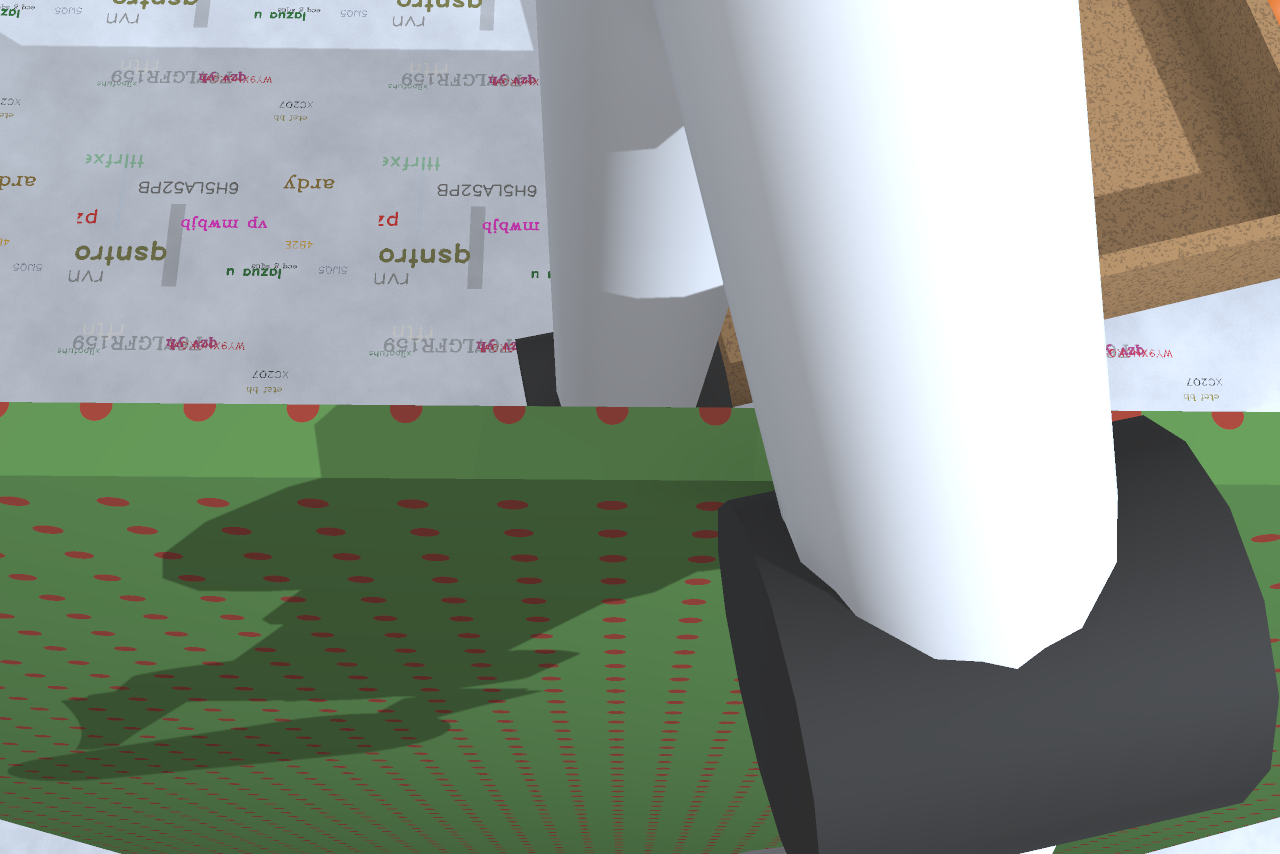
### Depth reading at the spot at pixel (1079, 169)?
25.5 cm

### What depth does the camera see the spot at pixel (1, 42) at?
104.3 cm

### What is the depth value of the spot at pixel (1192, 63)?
104.4 cm

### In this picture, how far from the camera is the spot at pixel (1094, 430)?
28.5 cm

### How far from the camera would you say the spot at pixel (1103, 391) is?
28.5 cm

